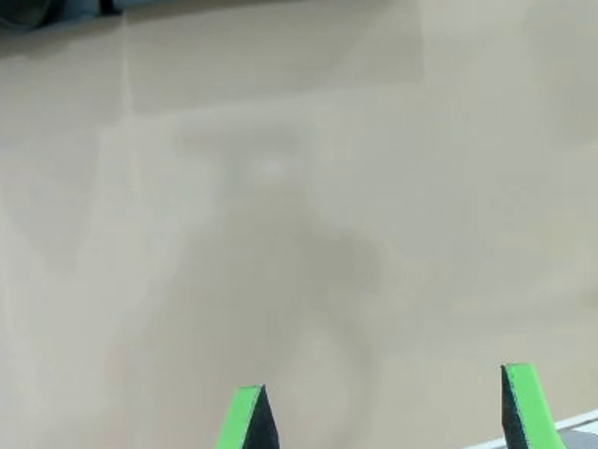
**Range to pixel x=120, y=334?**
41.3 centimeters

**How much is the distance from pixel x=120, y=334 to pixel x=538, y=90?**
38.2 centimeters

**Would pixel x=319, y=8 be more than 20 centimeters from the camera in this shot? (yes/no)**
yes

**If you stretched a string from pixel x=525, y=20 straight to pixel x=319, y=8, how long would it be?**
16.9 centimeters

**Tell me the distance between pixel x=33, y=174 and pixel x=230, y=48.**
17.6 centimeters

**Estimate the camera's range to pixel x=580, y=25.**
41.9 centimeters

